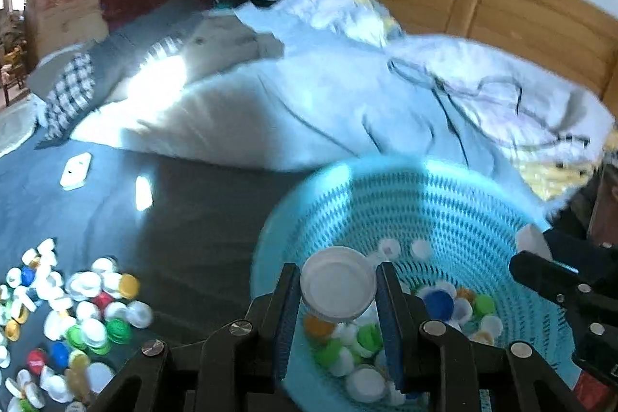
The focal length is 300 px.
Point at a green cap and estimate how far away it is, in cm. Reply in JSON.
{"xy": [327, 355], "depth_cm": 25.7}
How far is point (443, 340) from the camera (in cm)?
7.0
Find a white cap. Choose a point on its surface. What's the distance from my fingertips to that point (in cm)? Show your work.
Where the fingertips would meet: pixel (333, 275), depth ≈ 13.1 cm
White cap: pixel (337, 277), depth ≈ 11.6 cm
Ahead = object depth - fingertip depth = 11.6 - 13.1 = -1.5 cm
Right of the fingertips ≈ 0.2 cm
Down from the fingertips ≈ -0.3 cm
Total distance = √(ahead² + right² + down²) = √((-1.5)² + 0.2² + (-0.3)²) = 1.5 cm
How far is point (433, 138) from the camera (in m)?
0.484
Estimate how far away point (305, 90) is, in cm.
55.1
